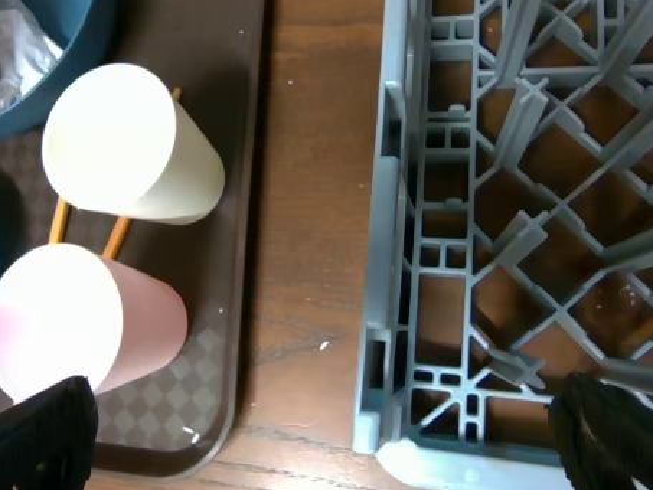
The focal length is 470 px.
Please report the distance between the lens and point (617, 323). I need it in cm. Around 23.9 cm.
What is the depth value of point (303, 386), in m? Around 0.268 m.
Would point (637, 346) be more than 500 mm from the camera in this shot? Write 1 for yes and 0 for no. 0
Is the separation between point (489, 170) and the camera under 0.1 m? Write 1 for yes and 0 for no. 0
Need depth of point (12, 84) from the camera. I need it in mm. Around 321 mm.
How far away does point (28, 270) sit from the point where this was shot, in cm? Around 21.9 cm.
